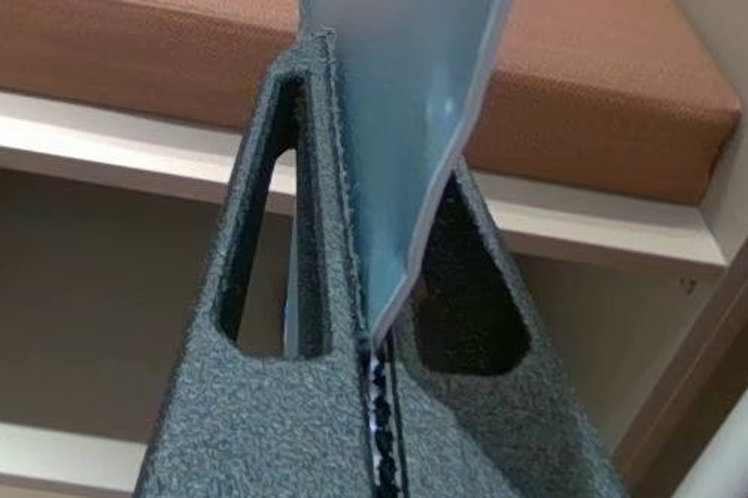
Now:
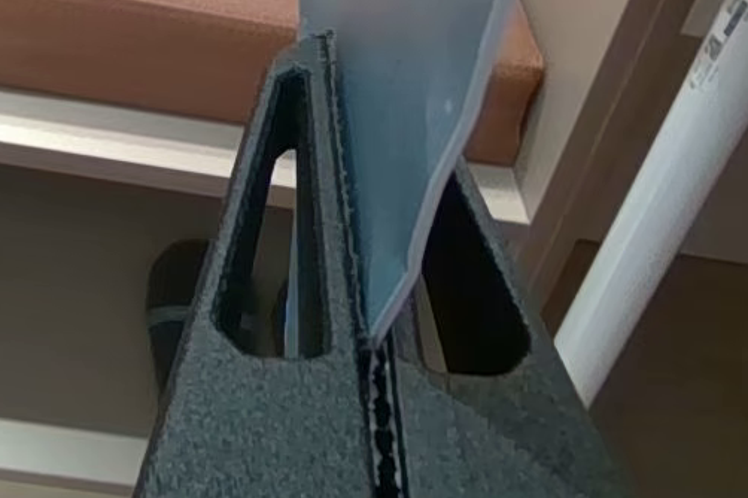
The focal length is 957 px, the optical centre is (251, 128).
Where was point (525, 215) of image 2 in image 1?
[721, 256]
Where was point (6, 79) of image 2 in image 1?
[209, 115]
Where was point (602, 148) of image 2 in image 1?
out of view
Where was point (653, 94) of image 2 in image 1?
out of view
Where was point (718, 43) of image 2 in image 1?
out of view
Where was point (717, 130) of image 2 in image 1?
out of view
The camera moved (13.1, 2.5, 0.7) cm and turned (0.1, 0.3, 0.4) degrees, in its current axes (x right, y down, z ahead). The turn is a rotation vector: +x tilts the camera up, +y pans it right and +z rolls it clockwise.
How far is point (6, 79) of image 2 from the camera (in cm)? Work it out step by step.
In image 1: (209, 115)
Lens distortion: small
Corrected for the turn = (209, 115) rotated by (-0.1, -0.3, -0.4) degrees = (204, 117)
Shift in x = 204 - 6 = 198 px
Pixels from centre = 204 - 251 = -47 px
Depth = (focal length * move right - pixels from centre * move ahead) / shift = (957 * 13.1 - (-47) * 0.7) / 198 = (12536.7 - (-32.9)) / 198 = 12569.6 / 198 = 63.5 cm
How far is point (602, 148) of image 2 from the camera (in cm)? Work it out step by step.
In image 1: out of view, so can't triangulate
Depth by eye: about 58.0 cm
